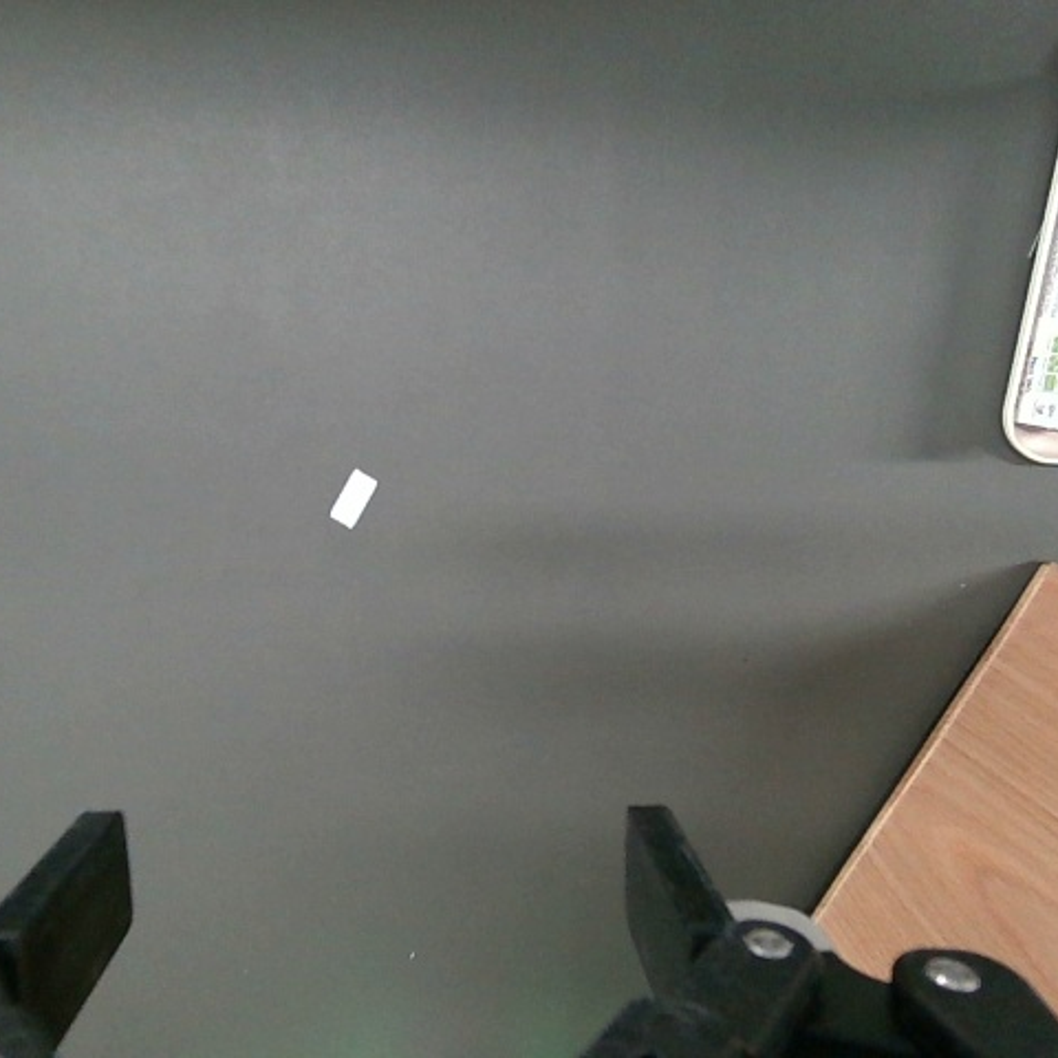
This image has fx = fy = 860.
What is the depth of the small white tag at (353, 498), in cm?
57.3
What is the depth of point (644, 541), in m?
0.569
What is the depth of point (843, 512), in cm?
56.0
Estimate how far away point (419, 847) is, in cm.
63.5
